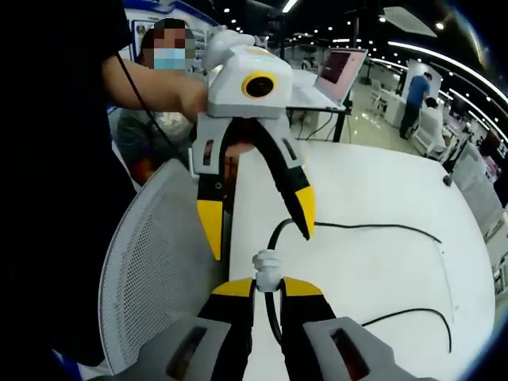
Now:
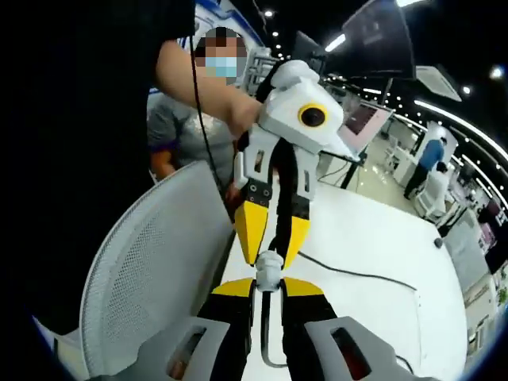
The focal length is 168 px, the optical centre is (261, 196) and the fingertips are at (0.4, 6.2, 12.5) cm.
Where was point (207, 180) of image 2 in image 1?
[184, 176]
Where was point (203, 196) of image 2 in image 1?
[185, 193]
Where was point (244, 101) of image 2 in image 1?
[191, 89]
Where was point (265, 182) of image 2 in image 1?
[216, 174]
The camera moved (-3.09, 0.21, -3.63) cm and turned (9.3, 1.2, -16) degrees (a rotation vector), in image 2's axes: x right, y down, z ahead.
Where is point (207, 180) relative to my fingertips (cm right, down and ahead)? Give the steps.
In image 1: (184, 176)
Lens distortion: too large to triangulate
Depth ≈ 32.2 cm
Right of the camera ≈ -10.7 cm
Down from the camera ≈ -3.3 cm
From the fingertips = (right, down, depth) − fingertips = (-10.7, -3.3, 32.2) − (0.4, 6.2, 12.5) = (-11.1, -9.5, 19.7) cm
Between the fingers? no
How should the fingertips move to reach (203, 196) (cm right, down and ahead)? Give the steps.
In image 1: (185, 193)
Lens distortion: too large to triangulate
Depth ≈ 31.5 cm
Right of the camera ≈ -11.3 cm
Down from the camera ≈ -0.1 cm
From the fingertips = (right, down, depth) − fingertips = (-11.3, -0.1, 31.5) − (0.4, 6.2, 12.5) = (-11.7, -6.3, 19.0) cm
Between the fingers? no
